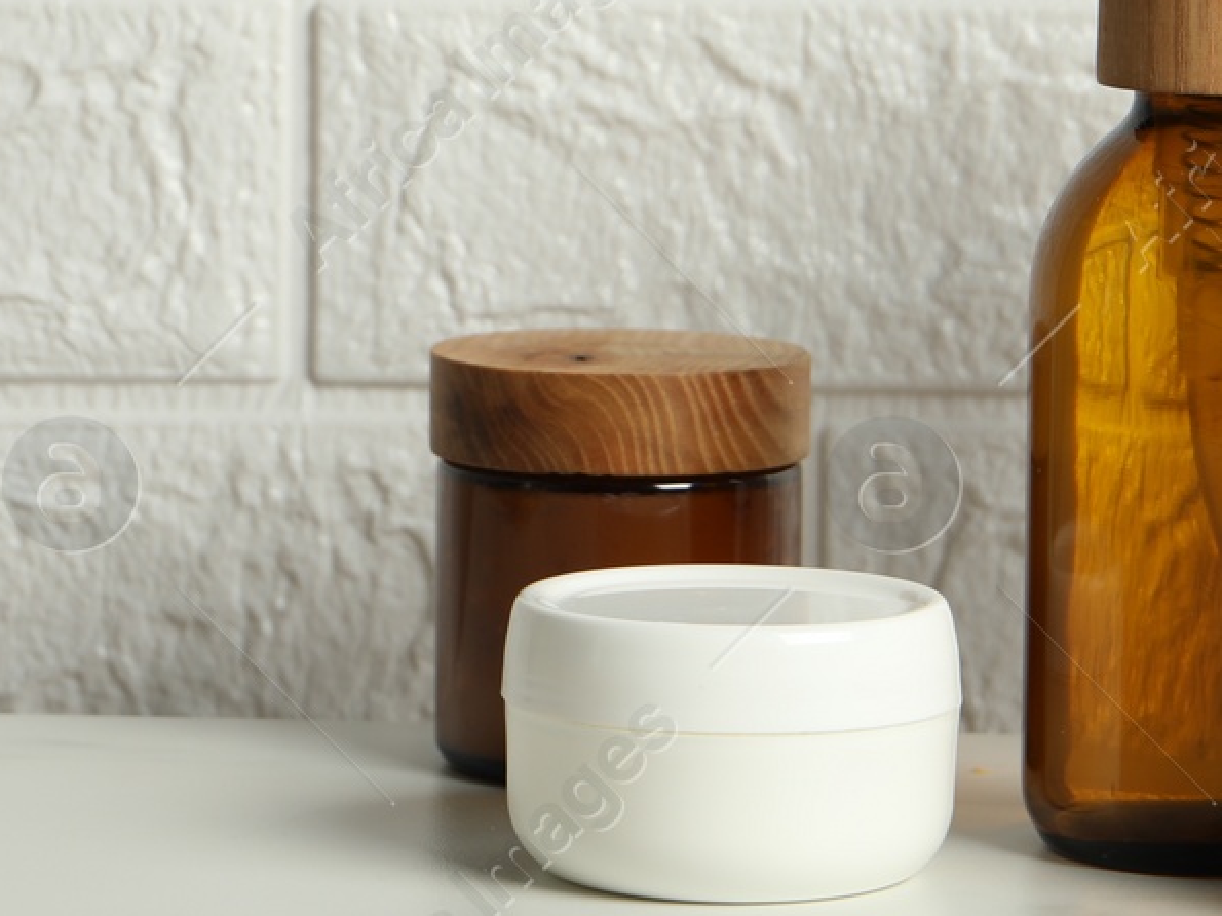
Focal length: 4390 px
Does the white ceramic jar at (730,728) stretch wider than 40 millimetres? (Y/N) Y
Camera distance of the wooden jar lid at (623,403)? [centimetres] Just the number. 77.0
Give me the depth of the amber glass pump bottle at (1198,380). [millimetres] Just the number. 743
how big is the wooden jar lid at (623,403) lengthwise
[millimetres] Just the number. 67
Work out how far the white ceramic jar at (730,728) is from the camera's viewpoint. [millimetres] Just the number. 711
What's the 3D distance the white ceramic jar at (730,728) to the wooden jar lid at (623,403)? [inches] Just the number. 3.1
